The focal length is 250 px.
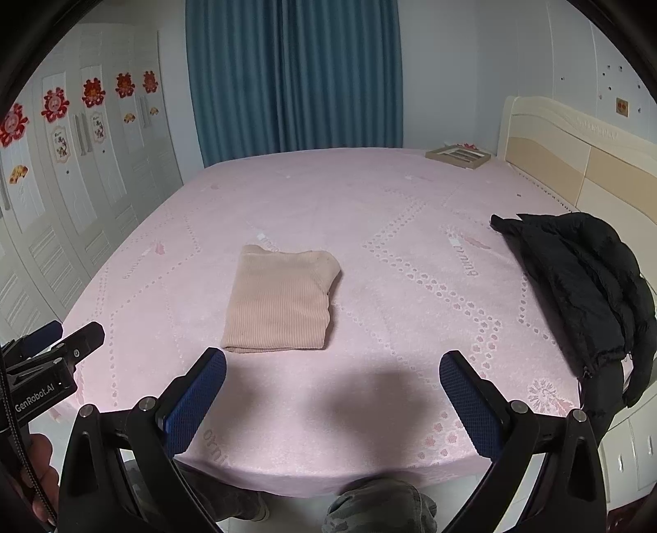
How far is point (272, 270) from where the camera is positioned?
0.52 metres

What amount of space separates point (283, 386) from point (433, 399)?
0.770 feet

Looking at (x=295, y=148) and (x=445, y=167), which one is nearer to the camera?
(x=445, y=167)

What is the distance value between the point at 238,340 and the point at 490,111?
8.213ft

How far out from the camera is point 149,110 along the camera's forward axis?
146.2cm

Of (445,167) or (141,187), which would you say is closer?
(445,167)

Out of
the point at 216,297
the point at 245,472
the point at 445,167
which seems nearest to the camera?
the point at 245,472

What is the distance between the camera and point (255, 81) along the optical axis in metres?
1.62

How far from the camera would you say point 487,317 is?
0.45m

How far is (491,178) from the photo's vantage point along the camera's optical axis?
3.708ft

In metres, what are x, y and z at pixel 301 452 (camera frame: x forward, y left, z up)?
(0.286, 0.044, -0.237)

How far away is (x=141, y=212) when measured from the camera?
167.1 centimetres

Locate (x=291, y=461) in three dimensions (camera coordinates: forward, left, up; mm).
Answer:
(276, 57, -249)

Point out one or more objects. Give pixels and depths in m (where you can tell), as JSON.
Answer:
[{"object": "beige ribbed garment", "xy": [281, 301], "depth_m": 0.445}, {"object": "flat framed tray", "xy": [458, 155]}, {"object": "pink bed cover", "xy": [410, 253], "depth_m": 0.626}, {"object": "black puffy jacket", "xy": [582, 279]}, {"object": "headboard", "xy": [575, 155]}]

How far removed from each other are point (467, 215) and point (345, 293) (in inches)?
22.71

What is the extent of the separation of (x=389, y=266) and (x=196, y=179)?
137.8 centimetres

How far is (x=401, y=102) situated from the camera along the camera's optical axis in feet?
5.79

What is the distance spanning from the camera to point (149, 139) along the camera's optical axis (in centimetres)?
160.3
